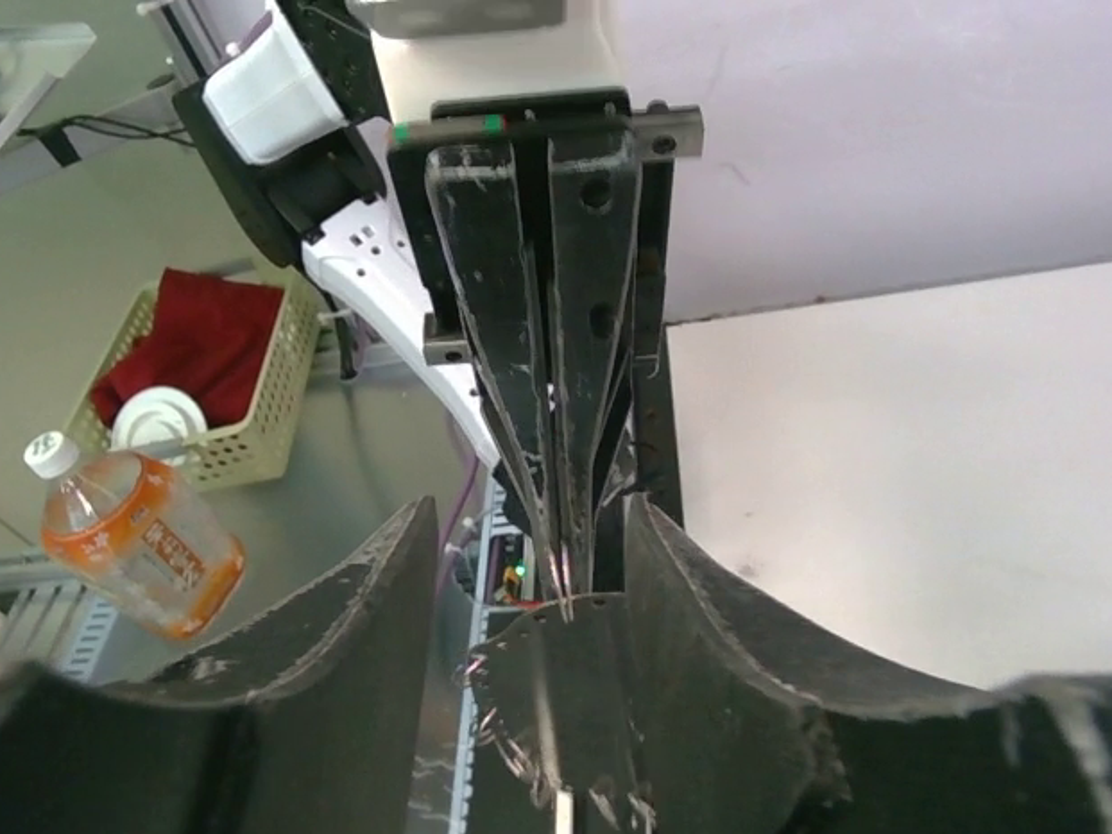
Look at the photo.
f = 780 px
Give the position of the orange bottle in the camera frame (x right, y down, z forward), in mm.
(-293, 74, 556)

